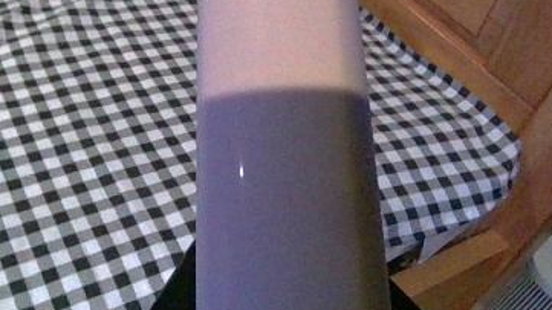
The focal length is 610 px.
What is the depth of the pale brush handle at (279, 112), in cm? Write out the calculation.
Real size ~ 2.3 cm
Endpoints: (197, 117), (369, 107)
Size in the image = sqrt((369 - 197)**2 + (117 - 107)**2) = 172 px
Distance from the camera = focal length * real size / size in the image = 610 * 2.3 / 172 = 8.2 cm
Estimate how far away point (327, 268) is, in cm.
7.1
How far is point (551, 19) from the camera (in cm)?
51.1
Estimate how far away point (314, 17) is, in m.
0.081
